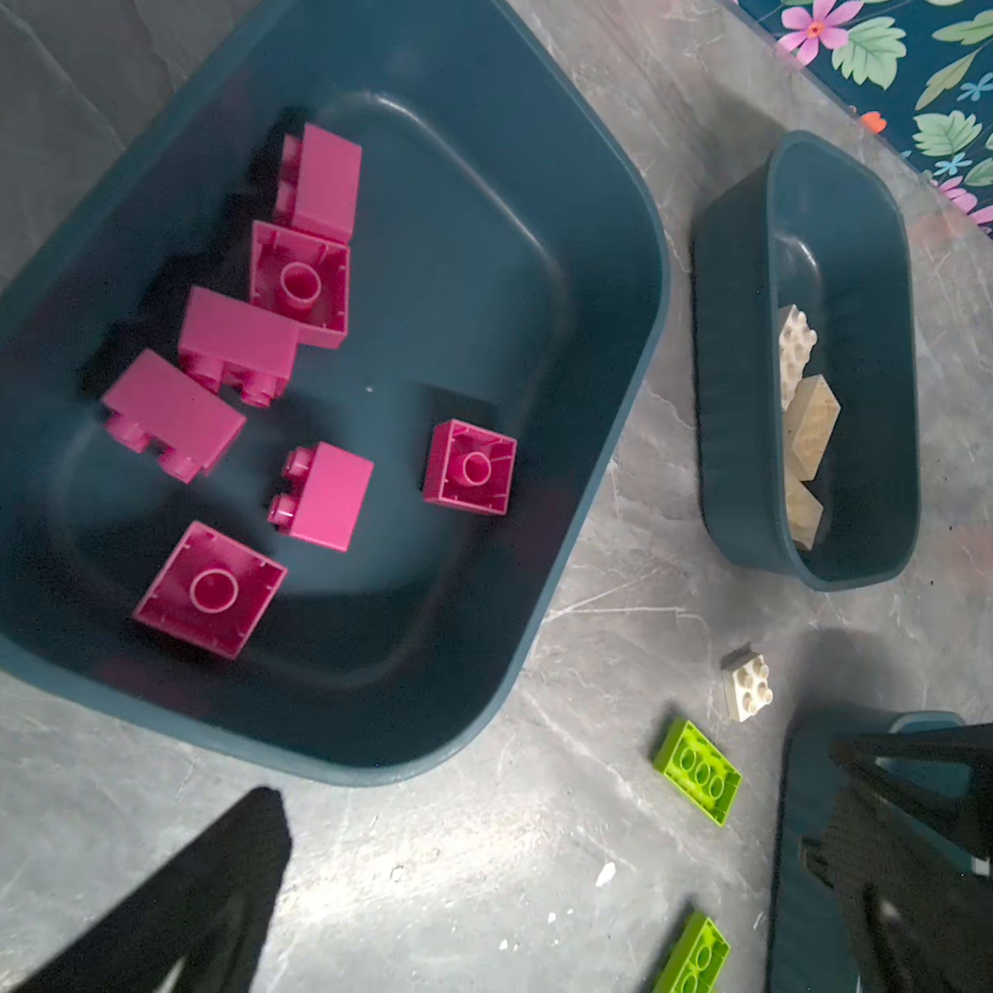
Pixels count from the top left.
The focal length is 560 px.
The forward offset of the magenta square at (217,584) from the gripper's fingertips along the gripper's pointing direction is 9 centimetres.
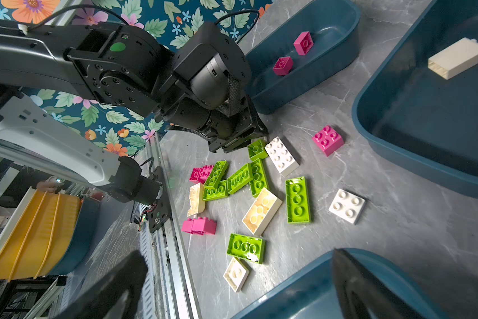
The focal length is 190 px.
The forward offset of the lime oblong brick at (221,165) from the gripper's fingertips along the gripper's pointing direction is 30 centimetres.
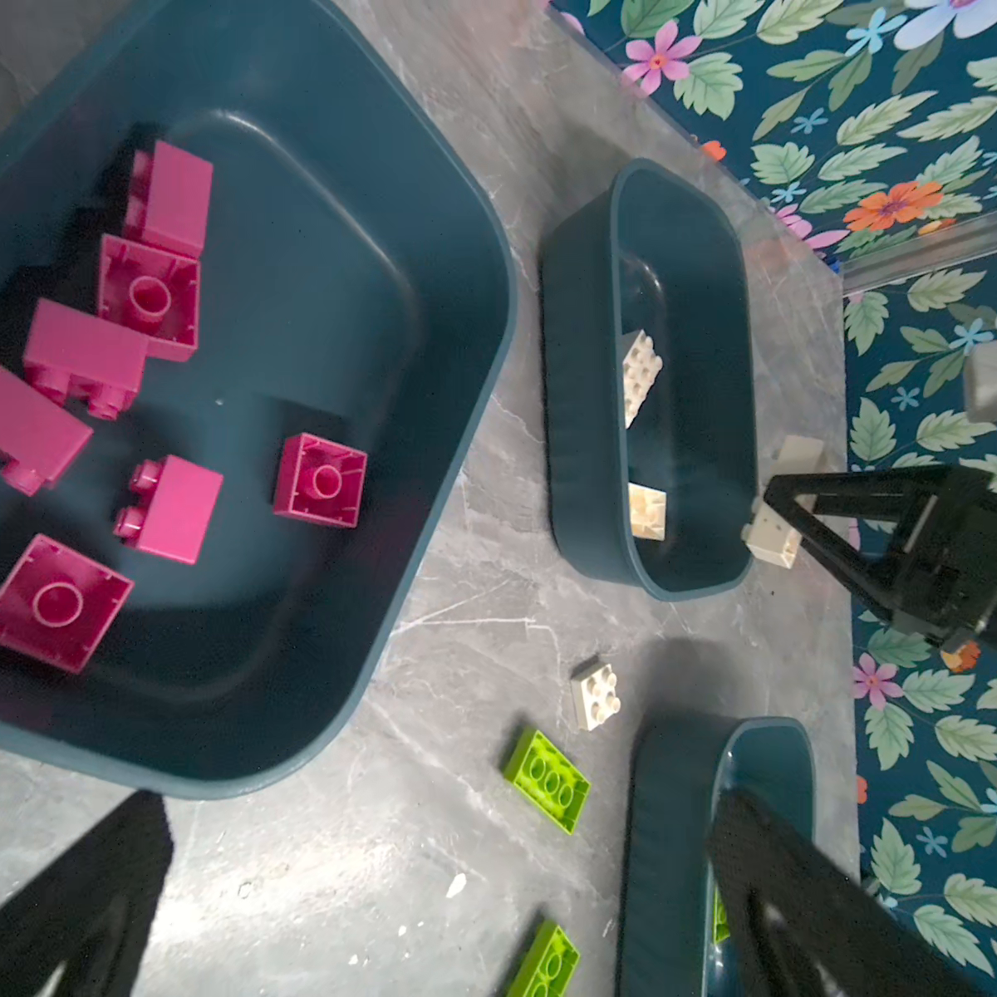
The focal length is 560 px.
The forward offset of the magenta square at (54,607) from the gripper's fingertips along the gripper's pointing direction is 9 centimetres.
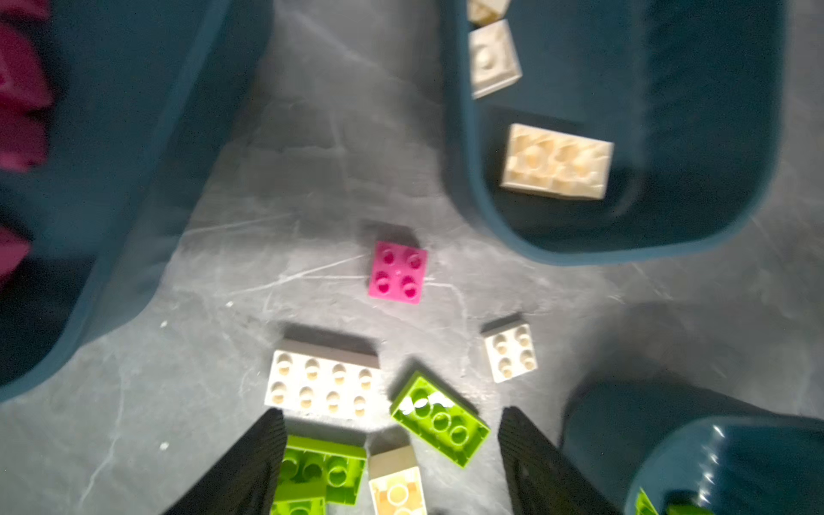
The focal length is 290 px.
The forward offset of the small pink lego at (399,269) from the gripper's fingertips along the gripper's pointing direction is 9 centimetres.
